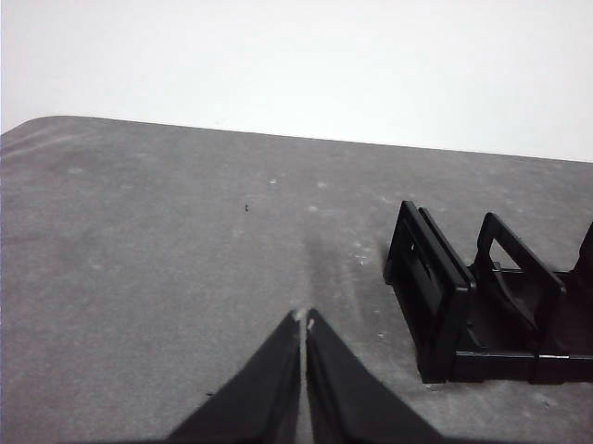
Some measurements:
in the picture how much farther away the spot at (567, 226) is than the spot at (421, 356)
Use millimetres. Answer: 230
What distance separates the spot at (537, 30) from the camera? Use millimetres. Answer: 660
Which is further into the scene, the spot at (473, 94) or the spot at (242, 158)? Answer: spot at (473, 94)
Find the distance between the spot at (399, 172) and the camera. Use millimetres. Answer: 626
